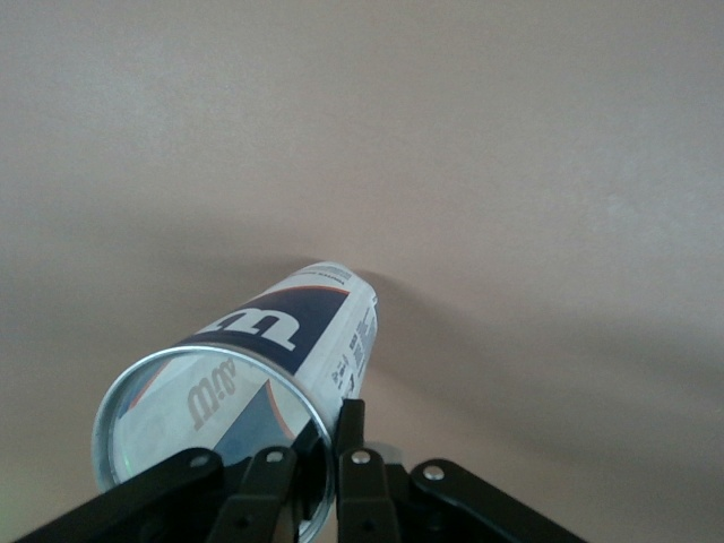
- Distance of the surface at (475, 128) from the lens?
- Roughly 32.7 centimeters
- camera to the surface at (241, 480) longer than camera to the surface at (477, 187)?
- No
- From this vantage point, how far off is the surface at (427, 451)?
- Roughly 36.7 centimeters
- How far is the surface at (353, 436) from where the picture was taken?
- Roughly 13.4 centimeters
